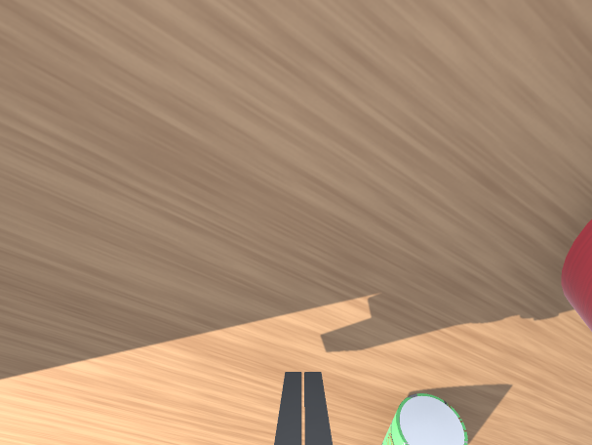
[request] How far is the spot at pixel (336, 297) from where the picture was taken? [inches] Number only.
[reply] 4.6
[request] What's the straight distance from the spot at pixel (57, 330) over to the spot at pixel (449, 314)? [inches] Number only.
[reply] 4.8
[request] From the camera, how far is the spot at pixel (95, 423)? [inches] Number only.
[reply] 6.1
